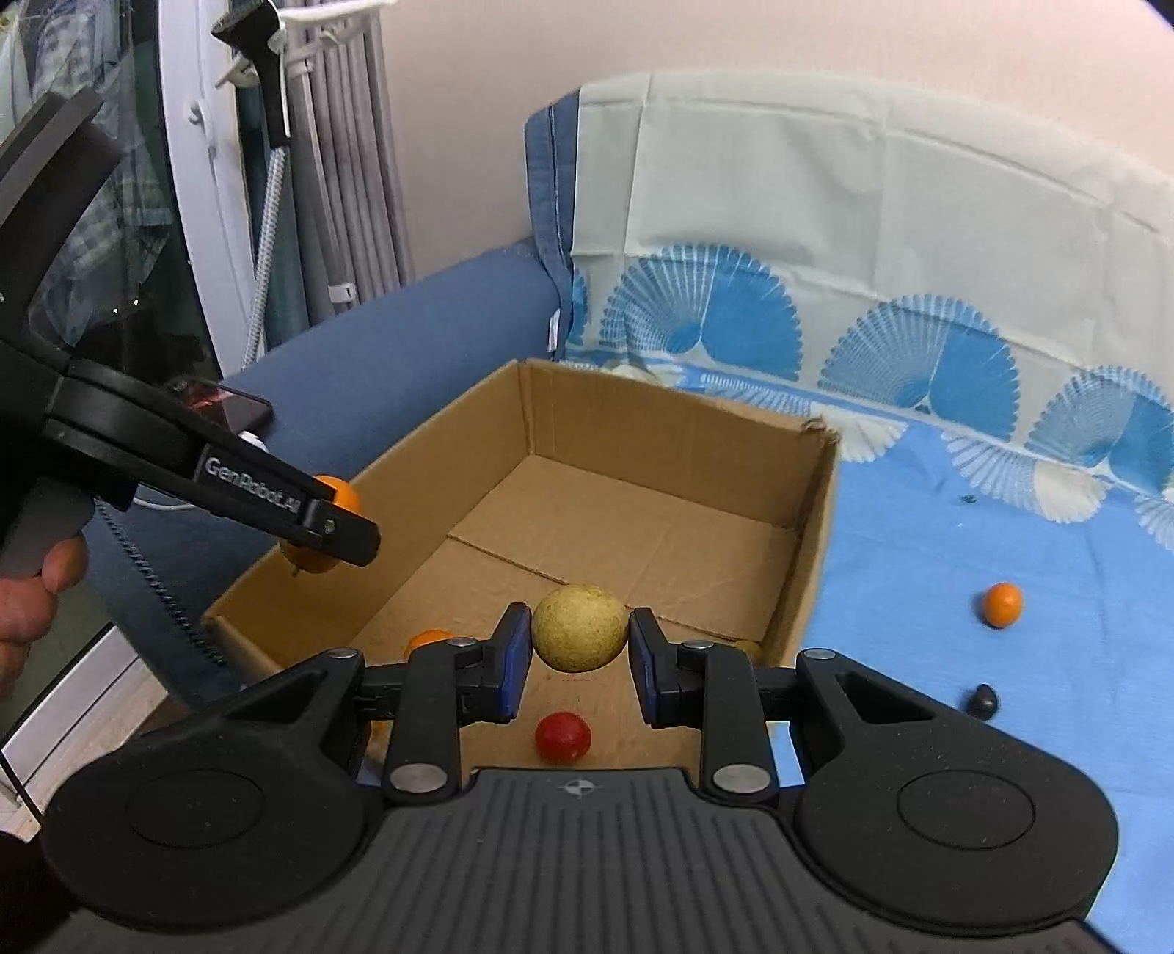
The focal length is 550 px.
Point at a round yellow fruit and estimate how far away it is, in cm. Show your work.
Position in the image: (580, 624)
Endpoints: (580, 585), (580, 672)
Apparent span = 672 - 585 = 87 px
True span ~ 2.2 cm
Distance from the camera = focal length * true span / apparent span = 550 * 2.2 / 87 = 13.9 cm
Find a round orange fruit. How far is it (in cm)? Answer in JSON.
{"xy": [1004, 597], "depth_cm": 34.5}
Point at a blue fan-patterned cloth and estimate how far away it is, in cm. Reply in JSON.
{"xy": [1000, 452], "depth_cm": 50.6}
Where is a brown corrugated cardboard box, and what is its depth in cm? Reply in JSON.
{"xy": [695, 508], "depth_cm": 46.4}
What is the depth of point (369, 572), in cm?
36.5
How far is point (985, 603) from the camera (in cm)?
36.1
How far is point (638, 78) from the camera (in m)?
0.569
